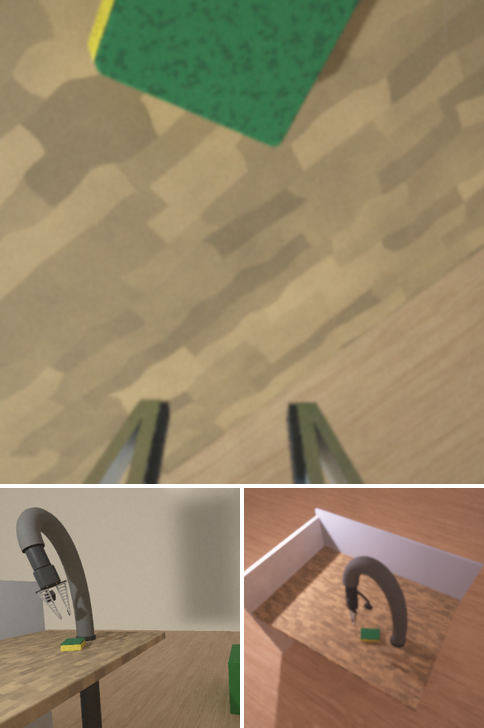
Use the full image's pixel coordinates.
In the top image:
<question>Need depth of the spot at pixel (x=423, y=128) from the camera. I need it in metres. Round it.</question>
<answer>0.24 metres</answer>
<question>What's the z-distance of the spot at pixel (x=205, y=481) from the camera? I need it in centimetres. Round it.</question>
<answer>161 centimetres</answer>
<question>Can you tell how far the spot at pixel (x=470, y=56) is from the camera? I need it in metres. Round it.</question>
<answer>0.23 metres</answer>
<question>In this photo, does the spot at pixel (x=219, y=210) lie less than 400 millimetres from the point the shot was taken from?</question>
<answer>Yes</answer>
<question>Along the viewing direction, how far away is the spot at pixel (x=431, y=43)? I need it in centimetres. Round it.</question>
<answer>22 centimetres</answer>
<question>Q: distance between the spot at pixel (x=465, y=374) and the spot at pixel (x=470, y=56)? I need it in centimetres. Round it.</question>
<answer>187 centimetres</answer>
